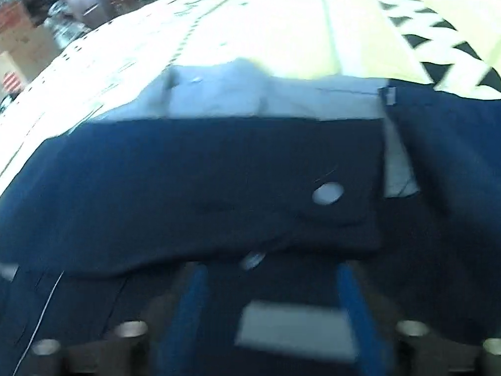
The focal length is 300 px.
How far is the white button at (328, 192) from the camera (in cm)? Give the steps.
Physical size ≈ 2.0 cm
Edges: (314, 201), (342, 185)
Size in the image = √((342 − 314)² + (201 − 185)²) = 32 px
Distance from the camera = focal length × physical size ÷ size in the image = 300 × 2.0 ÷ 32 = 18.8 cm
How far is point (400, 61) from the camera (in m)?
0.28
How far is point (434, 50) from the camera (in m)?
0.28
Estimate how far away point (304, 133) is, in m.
0.22
